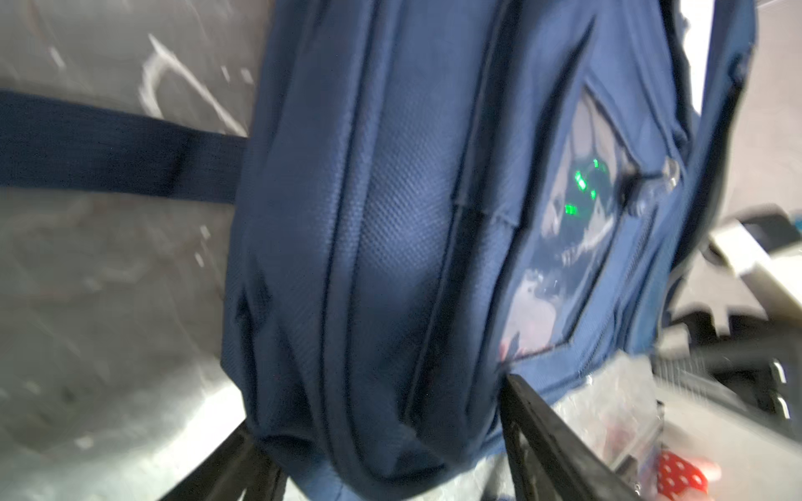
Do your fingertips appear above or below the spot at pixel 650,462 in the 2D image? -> above
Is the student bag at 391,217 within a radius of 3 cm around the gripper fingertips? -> no
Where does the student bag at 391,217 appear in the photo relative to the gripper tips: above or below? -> above
